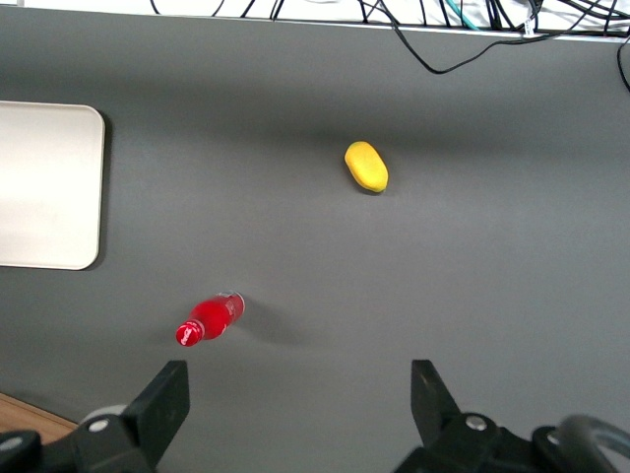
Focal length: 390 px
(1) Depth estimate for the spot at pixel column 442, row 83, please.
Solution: Roughly 0.625 metres from the viewpoint.
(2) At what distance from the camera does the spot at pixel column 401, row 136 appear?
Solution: It's 0.630 metres away.
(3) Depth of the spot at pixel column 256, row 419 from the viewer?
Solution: I'd estimate 0.651 metres.
